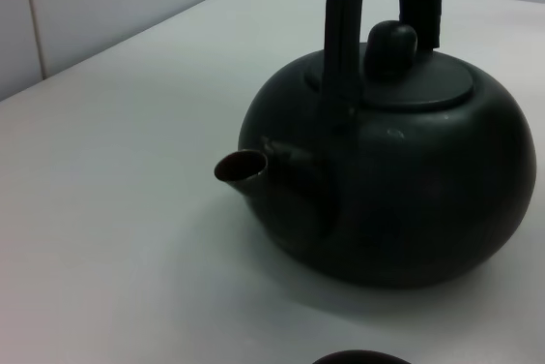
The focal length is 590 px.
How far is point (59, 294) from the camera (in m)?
0.27
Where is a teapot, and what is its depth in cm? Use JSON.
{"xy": [389, 169], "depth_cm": 22.7}
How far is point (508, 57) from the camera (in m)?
0.51
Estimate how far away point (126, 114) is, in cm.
42.6
